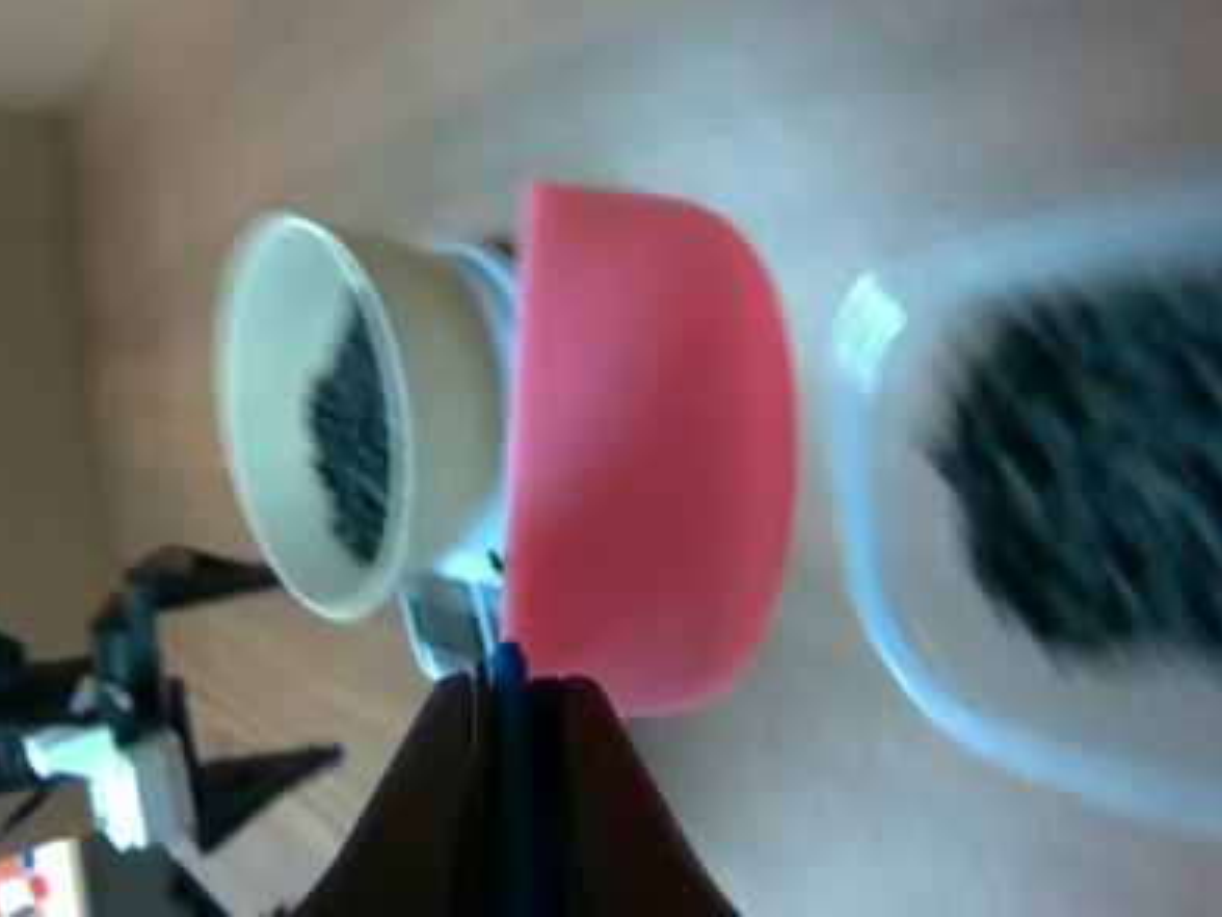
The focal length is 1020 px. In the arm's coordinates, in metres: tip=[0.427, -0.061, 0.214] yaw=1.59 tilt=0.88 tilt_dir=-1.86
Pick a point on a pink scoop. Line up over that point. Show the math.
Pink scoop: at (634, 403)
Where the gripper would land: (1197, 409)
Offset right in the picture ≈ -0.016 m
Offset up in the picture ≈ 0.023 m
Picture right, in the arm's axes = (cos(yaw), sin(yaw)) = (cos(1.59), sin(1.59)) = (-0.019, 1.000)
Picture up, in the arm's axes = (-sin(yaw), cos(yaw)) = (-1.000, -0.019)
Move = offset right × picture right + offset up × picture up = -0.016 × (-0.019, 1.000) + 0.023 × (-1.000, -0.019) = (-0.023, -0.016) m
Target = tip + move = (0.427, -0.061) + (-0.023, -0.016) = (0.404, -0.077) m
Distance to move = √((-0.023)² + (-0.016)²) = 0.028 m
Lined up already (within 0.02 m)? 0.028 ≥ 0.02, so no
